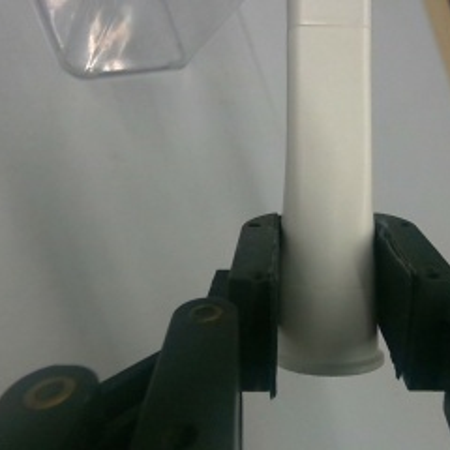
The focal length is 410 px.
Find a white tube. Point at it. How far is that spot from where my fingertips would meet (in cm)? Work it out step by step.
Where the fingertips would meet: at (319, 255), depth: about 11.2 cm
White tube: at (329, 329), depth: about 9.3 cm
Ahead = object depth - fingertip depth = 9.3 - 11.2 = -1.9 cm
Right of the fingertips: about 0.1 cm
Down from the fingertips: about 1.5 cm
Total distance = sqrt(ahead^2 + right^2 + down^2) = sqrt((-1.9)^2 + 0.1^2 + 1.5^2) = 2.4 cm
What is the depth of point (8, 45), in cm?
15.8
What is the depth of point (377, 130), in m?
0.286
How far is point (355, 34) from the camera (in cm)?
9.4
